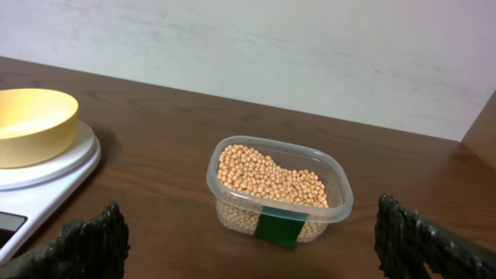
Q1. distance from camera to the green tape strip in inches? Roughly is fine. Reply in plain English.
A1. Looks like 11 in.

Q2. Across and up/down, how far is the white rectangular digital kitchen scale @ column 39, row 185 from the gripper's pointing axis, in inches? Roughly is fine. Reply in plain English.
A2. Move 9 in to the left and 3 in down.

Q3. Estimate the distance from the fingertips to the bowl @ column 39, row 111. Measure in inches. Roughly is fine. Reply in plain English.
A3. 14 in.

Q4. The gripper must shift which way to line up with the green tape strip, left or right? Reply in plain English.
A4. Hmm, right.

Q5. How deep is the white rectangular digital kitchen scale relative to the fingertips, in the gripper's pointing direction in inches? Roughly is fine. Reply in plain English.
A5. That'd be 6 in.

